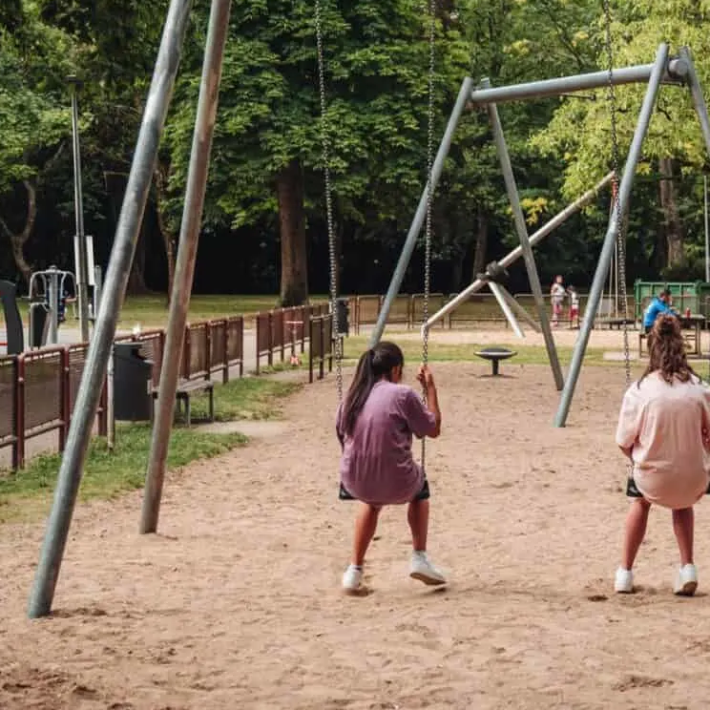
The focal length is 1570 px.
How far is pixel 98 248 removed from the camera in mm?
61158

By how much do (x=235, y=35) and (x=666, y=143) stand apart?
12768 mm

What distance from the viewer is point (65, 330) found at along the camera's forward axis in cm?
3791

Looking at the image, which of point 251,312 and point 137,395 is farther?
point 251,312

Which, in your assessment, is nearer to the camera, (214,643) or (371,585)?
(214,643)

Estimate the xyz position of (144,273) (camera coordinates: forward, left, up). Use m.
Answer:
(60.98, 8.18, 3.17)

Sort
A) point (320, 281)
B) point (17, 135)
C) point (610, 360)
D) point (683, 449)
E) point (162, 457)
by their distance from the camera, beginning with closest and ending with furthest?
point (683, 449) < point (162, 457) < point (610, 360) < point (17, 135) < point (320, 281)

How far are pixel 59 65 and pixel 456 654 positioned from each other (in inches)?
970

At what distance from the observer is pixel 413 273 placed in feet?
185

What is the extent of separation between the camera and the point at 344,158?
127ft

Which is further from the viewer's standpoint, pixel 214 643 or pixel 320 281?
pixel 320 281

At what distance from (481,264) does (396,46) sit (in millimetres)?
17100

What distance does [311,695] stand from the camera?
604 cm

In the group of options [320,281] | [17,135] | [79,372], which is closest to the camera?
[79,372]

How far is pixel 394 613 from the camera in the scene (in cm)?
756

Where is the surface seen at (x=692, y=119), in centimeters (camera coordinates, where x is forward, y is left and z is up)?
(2908, -631, 440)

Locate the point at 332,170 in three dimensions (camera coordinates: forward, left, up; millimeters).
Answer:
(38774, 557, 4583)

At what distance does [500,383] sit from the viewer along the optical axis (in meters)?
22.4

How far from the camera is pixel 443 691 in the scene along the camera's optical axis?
607 cm

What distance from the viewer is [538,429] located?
1622 centimetres

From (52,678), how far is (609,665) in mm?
2254

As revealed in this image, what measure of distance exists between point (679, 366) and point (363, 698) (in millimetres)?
2611

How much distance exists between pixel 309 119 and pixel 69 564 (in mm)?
30468
